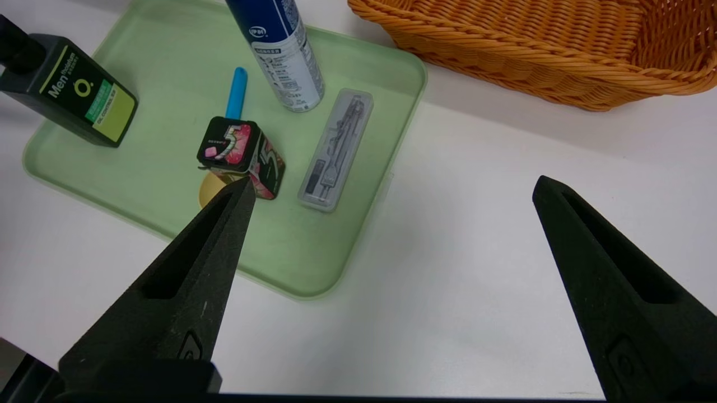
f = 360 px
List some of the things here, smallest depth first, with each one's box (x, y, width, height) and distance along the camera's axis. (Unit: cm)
1. brown wicker basket: [348, 0, 369, 111], 26.3 cm
2. blue spray can: [226, 0, 98, 112], 27.2 cm
3. black green bottle: [0, 15, 138, 132], 30.6 cm
4. blue handled brush: [225, 67, 23, 53], 37.8 cm
5. green tray: [24, 0, 403, 298], 41.9 cm

